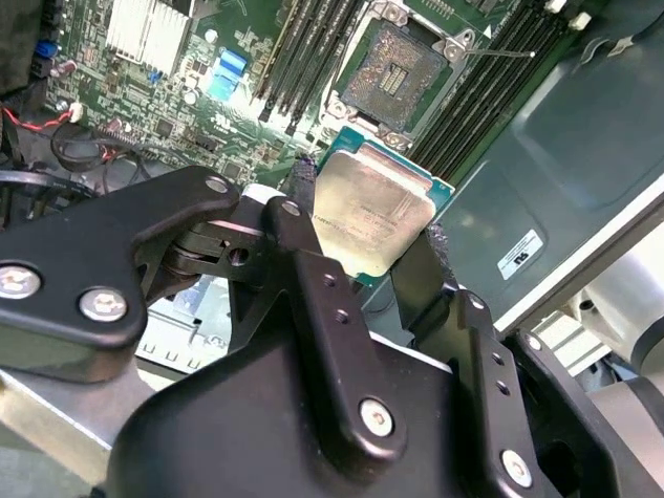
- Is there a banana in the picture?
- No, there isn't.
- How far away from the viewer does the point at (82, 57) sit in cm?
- The point at (82, 57) sits about 28.4 cm away.
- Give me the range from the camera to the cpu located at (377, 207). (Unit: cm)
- Roughly 14.2 cm.
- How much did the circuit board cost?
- The photo can't show what it cost.
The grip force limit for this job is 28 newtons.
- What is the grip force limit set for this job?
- The grip force limit is 28 newtons.
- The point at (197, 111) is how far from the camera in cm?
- Roughly 30.4 cm from the viewpoint.
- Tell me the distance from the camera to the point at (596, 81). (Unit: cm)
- 24.3 cm.
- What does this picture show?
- A black robotic gripper holds a computer processor near an open socket on a green circuit board.
